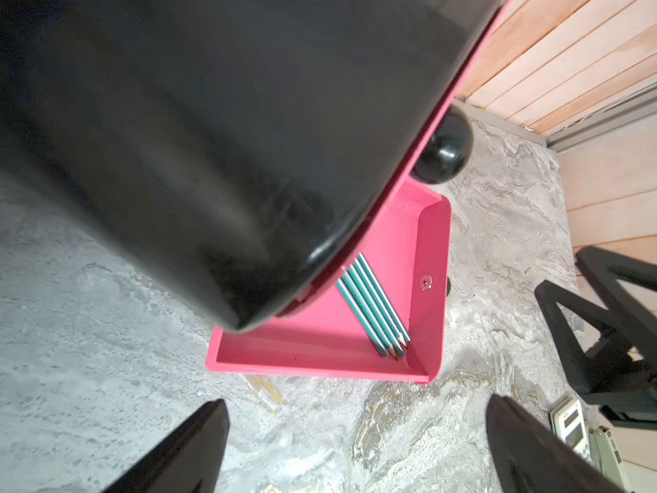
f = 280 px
Quick one: lateral offset from the jaws to the bottom tray seen at (316, 343)?
Options: right 35 mm | left 35 mm
Answer: left 35 mm
Ignoring left-right and up-down, how far ahead of the fingers along the gripper's axis is the bottom tray seen at (316, 343)?
Options: 115 mm | 33 mm | 62 mm
Answer: 115 mm
